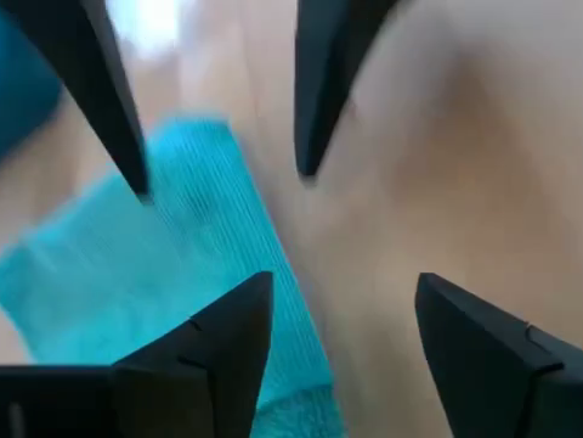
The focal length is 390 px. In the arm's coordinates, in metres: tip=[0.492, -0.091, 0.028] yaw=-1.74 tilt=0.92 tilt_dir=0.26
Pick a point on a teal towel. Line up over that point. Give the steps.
Teal towel: at (124, 263)
Going straight down, the gripper lands at: (386, 313)
Error right in the picture ≈ -0.130 m
Error up in the picture ≈ 0.037 m
Picture right, in the arm's axes = (cos(yaw), sin(yaw)) = (cos(-1.74), sin(-1.74)) = (-0.168, -0.986)
Picture up, in the arm's axes = (-sin(yaw), cos(yaw)) = (0.986, -0.168)
Move = error right × picture right + error up × picture up = -0.130 × (-0.168, -0.986) + 0.037 × (0.986, -0.168) = (0.058, 0.122) m
Goal = tip + move = (0.492, -0.091) + (0.058, 0.122) = (0.550, 0.031) m
Length of the move = √(0.058² + 0.122²) = 0.135 m
Lined up already (within 0.02 m)? 0.135 ≥ 0.02, so no
